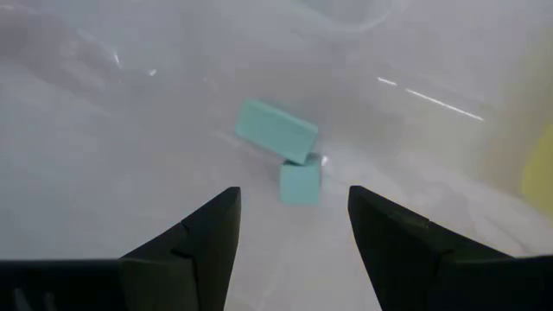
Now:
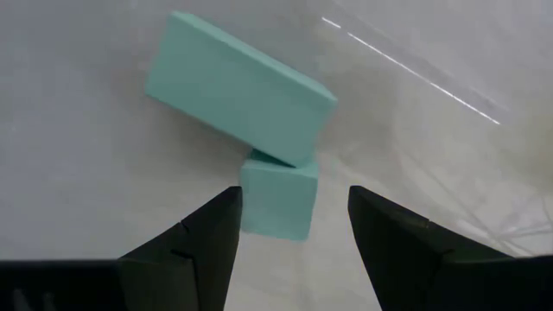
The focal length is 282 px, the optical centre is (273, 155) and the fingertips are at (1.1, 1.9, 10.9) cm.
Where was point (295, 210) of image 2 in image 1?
[306, 189]
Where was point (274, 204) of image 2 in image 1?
[295, 185]
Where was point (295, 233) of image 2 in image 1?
[307, 202]
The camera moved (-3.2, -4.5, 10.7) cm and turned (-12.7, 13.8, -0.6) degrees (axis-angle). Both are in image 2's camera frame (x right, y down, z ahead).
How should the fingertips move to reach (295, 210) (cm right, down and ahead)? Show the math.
Match in image 1: (306, 189)
Lens distortion: small
With the camera's turn undone = (306, 189) rotated by (12.7, -13.8, 0.6) degrees = (237, 126)
Shift in y = 126 − 210 = -84 px
Pixels from centre = 126 − 155 = -29 px
Depth = (focal length × move down − pixels from centre × move ahead) / shift = (282 × (-4.5) − (-29) × 10.7) / (-84) = (-1269 − (-310.3)) / (-84) = -958.7 / (-84) = 11.4 cm
Right of the camera = (x − centre x) × depth / focal length = (295 − 273) × 11.4 / 282 = 0.9 cm
Down from the camera = (y − centre y) × depth / focal length = (210 − 155) × 11.4 / 282 = 2.2 cm
From the fingertips = (right, down, depth) − fingertips = (0.9, 2.2, 11.4) − (1.1, 1.9, 10.9) = (-0.2, 0.3, 0.5) cm
If I closed now, would that point be between the fingertips? yes
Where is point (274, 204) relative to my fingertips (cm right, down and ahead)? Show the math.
Match in image 1: (295, 185)
Lens distortion: small
With the camera's turn undone = (295, 185) rotated by (12.7, -13.8, 0.6) degrees = (226, 122)
Shift in y = 122 − 204 = -82 px
Pixels from centre = 122 − 155 = -33 px
Depth = (focal length × move down − pixels from centre × move ahead) / shift = (282 × (-4.5) − (-33) × 10.7) / (-82) = (-1269 − (-353.1)) / (-82) = -915.9 / (-82) = 11.2 cm
Right of the camera = (x − centre x) × depth / focal length = (274 − 273) × 11.2 / 282 = 0.0 cm
Down from the camera = (y − centre y) × depth / focal length = (204 − 155) × 11.2 / 282 = 1.9 cm
From the fingertips = (right, down, depth) − fingertips = (0.0, 1.9, 11.2) − (1.1, 1.9, 10.9) = (-1.1, 0.0, 0.3) cm
If I closed now, would that point be between the fingertips? yes
